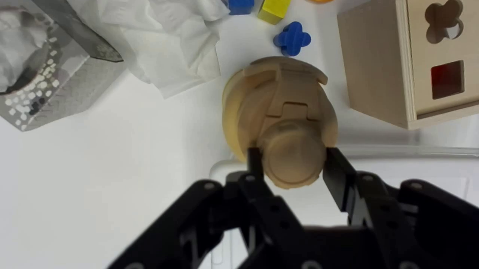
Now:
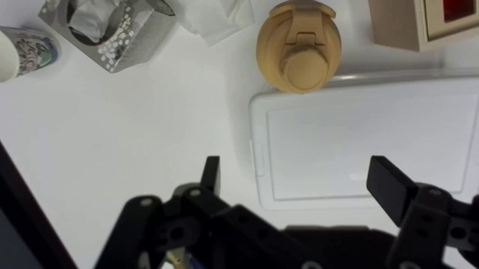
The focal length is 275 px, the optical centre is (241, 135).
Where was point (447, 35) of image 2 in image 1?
[436, 113]
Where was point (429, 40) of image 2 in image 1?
[418, 118]
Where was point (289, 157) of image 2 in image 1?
hidden
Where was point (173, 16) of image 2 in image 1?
[121, 62]
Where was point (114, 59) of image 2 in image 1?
[28, 114]
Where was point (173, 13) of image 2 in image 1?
[121, 59]
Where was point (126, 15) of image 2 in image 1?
[50, 61]
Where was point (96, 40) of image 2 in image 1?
[3, 89]
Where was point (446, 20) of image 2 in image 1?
[434, 97]
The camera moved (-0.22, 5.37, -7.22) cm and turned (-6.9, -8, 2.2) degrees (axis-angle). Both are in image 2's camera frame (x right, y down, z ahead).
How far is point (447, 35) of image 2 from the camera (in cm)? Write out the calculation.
Same point in image 1: (436, 113)
Lens distortion: small
Corrected for the turn = (436, 113) rotated by (6.9, 8, -2.2) degrees = (504, 65)
Parallax in x = 504 − 447 = 57 px
Pixels from centre = 504 − 241 = 263 px
Depth = (focal length × move right − pixels from centre × move ahead) ÷ parallax = (275 × (-0.22) − 263 × (-7.22)) ÷ 57 = (-60.5 − (-1898.86)) ÷ 57 = 1838.36 ÷ 57 = 32.3 cm
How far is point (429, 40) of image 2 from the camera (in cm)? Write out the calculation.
Same point in image 1: (418, 118)
Lens distortion: small
Corrected for the turn = (418, 118) rotated by (6.9, 8, -2.2) degrees = (480, 72)
Parallax in x = 480 − 429 = 51 px
Pixels from centre = 480 − 241 = 239 px
Depth = (focal length × move right − pixels from centre × move ahead) ÷ parallax = (275 × (-0.22) − 239 × (-7.22)) ÷ 51 = (-60.5 − (-1725.58)) ÷ 51 = 1665.08 ÷ 51 = 32.6 cm
